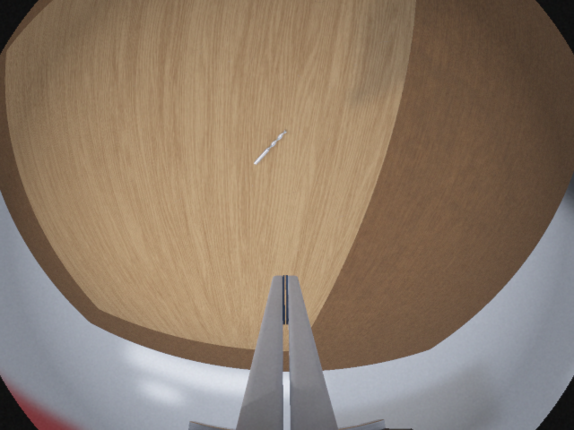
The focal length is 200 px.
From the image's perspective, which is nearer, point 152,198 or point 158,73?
point 158,73

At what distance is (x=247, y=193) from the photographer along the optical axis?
32.9 centimetres

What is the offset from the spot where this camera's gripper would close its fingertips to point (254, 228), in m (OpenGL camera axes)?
(-0.059, 0.019, -0.231)

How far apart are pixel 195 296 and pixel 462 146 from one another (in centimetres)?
148.7

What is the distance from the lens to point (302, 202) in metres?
0.341

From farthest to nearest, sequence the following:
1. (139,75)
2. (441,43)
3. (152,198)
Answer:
1. (441,43)
2. (152,198)
3. (139,75)

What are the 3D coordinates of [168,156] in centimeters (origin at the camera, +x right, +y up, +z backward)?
(-19.3, 9.5, -28.5)

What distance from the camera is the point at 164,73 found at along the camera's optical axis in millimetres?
209

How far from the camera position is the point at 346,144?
0.929 feet

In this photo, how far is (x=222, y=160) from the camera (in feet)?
0.968

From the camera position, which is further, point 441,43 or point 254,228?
point 441,43

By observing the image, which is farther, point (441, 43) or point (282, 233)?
point (441, 43)

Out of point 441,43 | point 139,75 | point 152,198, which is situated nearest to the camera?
point 139,75

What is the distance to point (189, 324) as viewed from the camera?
2.095 feet

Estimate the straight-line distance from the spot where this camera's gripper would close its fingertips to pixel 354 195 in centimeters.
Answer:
23.9

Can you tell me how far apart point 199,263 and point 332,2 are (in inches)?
21.34

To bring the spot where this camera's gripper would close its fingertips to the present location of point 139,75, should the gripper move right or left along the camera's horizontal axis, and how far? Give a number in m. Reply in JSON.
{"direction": "left", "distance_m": 0.224}

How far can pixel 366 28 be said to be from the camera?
180 millimetres

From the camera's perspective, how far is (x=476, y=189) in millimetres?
1011

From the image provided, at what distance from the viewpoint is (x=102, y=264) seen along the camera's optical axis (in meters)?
0.456

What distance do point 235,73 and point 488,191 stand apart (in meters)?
1.791

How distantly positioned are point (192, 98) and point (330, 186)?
0.253 metres

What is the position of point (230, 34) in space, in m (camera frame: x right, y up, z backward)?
(-0.074, 0.238, -0.188)

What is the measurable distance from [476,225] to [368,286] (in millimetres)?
1110

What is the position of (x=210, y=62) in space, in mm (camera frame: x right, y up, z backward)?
(-104, 207, -209)

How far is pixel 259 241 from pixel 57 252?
2.940ft
